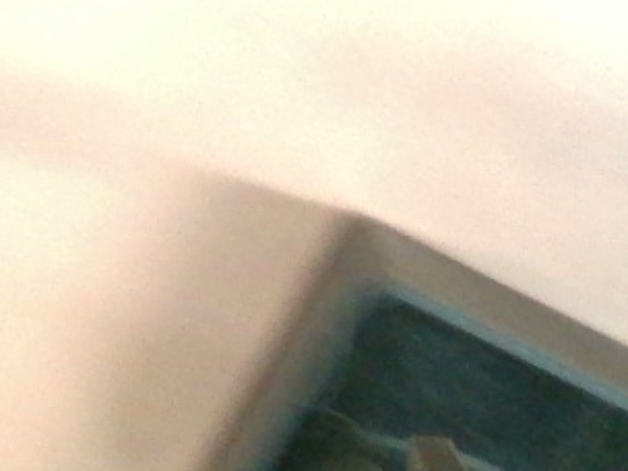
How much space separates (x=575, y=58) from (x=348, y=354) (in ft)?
0.530

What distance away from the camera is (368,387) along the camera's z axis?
383 mm

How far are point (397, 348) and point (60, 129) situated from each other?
0.594 ft

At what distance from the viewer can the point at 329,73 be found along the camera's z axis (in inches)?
13.20

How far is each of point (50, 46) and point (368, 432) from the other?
0.230 m

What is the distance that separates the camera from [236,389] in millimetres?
385

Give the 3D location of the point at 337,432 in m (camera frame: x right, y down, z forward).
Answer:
(0.010, 0.093, 0.392)

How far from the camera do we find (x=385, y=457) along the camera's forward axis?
396mm

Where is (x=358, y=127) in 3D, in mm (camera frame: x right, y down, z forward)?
(18, -46, 343)

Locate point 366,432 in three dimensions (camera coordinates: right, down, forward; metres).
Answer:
(0.024, 0.093, 0.392)

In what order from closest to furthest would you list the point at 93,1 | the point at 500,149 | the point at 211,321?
1. the point at 93,1
2. the point at 500,149
3. the point at 211,321

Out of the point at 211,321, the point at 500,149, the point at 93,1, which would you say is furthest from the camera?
the point at 211,321

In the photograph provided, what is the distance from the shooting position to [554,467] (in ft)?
1.307

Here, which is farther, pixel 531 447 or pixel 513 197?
pixel 531 447

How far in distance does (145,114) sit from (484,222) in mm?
154

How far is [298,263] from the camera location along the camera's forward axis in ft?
1.194

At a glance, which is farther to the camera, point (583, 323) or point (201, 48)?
point (583, 323)

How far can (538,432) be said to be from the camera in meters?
0.392

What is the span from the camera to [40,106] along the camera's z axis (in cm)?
33.6

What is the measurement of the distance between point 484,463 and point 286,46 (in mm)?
217

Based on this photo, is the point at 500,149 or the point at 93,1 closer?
the point at 93,1

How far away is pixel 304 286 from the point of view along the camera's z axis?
0.368 meters

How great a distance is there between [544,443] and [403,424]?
6.5 centimetres
